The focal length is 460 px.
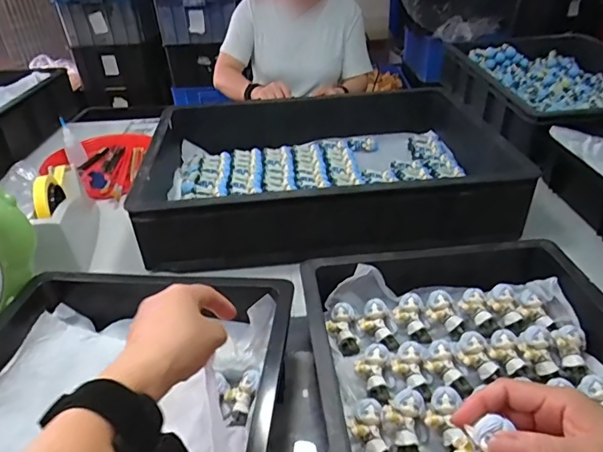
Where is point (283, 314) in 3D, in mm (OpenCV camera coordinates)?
(-19, 94, 484)

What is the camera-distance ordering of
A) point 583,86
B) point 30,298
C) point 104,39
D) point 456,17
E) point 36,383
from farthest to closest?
1. point 104,39
2. point 456,17
3. point 583,86
4. point 30,298
5. point 36,383

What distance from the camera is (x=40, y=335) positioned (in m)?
0.488

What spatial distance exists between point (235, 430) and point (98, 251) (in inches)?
16.52

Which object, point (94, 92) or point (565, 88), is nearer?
point (565, 88)

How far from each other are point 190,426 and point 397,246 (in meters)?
0.411

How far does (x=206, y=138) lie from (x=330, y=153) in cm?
25.7

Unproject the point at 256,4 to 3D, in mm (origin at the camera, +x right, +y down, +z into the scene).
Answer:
(-121, -591, 1227)

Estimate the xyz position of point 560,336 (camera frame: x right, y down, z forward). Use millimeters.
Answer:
(266, 114, 471)

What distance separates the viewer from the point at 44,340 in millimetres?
497

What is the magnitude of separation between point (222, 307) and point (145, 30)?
7.040ft

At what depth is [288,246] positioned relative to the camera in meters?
0.727

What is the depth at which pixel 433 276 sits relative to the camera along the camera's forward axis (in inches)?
22.19

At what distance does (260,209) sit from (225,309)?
0.907 feet

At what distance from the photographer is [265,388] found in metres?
0.418

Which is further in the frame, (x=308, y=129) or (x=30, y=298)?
(x=308, y=129)

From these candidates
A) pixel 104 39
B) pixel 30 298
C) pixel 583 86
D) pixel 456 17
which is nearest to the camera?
pixel 30 298

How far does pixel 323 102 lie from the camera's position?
95.0cm

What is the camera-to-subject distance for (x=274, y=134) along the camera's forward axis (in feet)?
3.299

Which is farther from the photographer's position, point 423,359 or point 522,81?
point 522,81

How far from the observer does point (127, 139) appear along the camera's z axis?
1053 millimetres

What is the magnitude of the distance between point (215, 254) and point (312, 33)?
2.619 feet

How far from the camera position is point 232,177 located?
0.864 metres
